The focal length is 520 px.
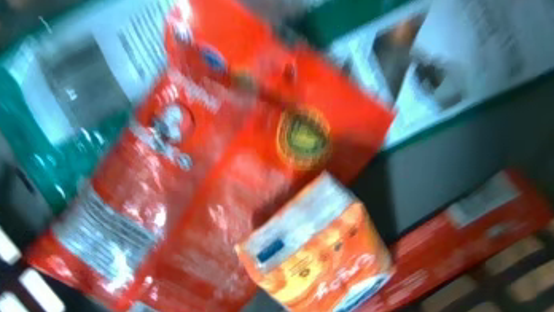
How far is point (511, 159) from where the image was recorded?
0.270m

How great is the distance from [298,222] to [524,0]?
0.486ft

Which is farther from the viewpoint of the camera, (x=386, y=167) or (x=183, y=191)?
(x=386, y=167)

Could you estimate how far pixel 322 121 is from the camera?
0.240 metres

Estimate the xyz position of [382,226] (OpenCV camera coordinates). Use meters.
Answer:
(0.054, 0.037, 0.275)

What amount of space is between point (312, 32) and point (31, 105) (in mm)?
139

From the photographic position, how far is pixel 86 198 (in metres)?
0.227

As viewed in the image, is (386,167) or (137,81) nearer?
(137,81)

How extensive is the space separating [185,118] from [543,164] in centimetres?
18.2

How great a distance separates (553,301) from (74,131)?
0.226 meters

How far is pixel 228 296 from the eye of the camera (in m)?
0.244

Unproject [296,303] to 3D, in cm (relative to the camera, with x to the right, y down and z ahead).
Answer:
(0.8, 6.3, 22.1)

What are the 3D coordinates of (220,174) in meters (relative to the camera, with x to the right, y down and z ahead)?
(-0.025, 0.008, 0.227)

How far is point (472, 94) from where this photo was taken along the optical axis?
0.257 m

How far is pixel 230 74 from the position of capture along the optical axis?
8.80 inches

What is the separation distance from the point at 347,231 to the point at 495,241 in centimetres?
9.5

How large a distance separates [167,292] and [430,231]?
0.439 ft

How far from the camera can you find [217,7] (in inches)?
8.38

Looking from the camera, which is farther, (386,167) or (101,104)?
(386,167)

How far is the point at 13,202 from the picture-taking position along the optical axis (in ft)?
0.824

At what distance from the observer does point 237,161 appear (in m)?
0.228
